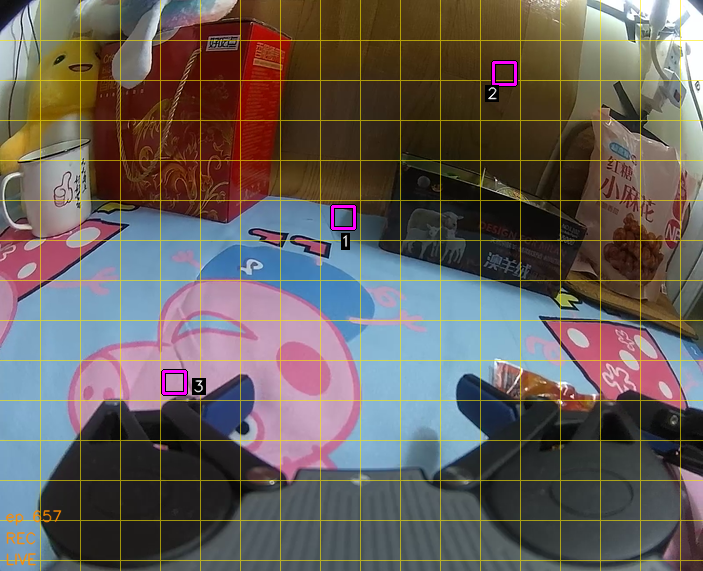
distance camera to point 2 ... 29.3 centimeters
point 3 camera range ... 14.3 centimeters
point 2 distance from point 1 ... 27.1 centimeters
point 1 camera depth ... 35.3 centimeters
